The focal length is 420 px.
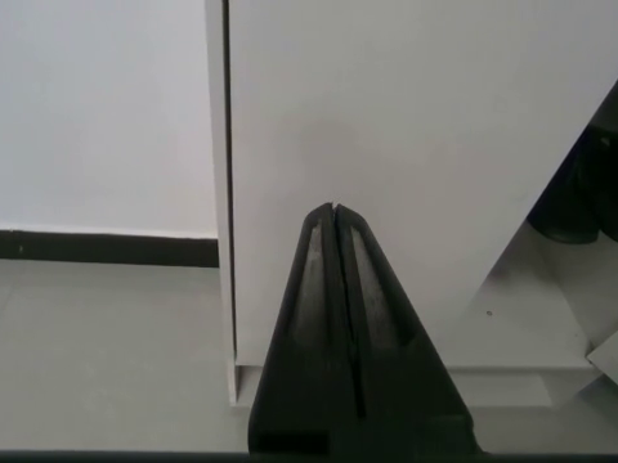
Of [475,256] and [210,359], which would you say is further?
[210,359]

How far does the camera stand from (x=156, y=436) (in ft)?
1.785

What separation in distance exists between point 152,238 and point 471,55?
0.577 metres

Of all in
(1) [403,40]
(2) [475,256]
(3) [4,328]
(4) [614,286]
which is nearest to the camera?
(1) [403,40]

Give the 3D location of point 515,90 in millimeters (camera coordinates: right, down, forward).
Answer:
(119, -81, 246)

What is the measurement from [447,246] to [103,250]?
1.886 ft

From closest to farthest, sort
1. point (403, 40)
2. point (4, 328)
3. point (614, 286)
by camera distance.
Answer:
point (403, 40)
point (614, 286)
point (4, 328)

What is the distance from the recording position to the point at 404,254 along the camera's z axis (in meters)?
0.340

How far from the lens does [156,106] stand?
52.9cm

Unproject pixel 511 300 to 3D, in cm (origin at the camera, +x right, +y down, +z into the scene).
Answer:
(28.2, 9.6, 59.4)

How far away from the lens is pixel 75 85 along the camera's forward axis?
1.662 ft

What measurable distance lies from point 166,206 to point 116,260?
0.155 m

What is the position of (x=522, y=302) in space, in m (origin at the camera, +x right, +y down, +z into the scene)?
(0.296, 0.100, 0.593)

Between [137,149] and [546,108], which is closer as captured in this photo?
[546,108]

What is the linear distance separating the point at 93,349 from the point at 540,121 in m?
0.628

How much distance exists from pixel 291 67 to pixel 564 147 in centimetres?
18.7

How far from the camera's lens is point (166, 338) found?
2.094 ft

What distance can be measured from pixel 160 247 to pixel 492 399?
56.6 centimetres

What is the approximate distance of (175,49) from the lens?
482 millimetres

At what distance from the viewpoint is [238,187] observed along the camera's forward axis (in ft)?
0.889

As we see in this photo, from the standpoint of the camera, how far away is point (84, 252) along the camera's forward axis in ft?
2.287

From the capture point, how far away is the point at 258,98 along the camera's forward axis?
0.232 meters

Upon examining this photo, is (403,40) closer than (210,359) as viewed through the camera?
Yes
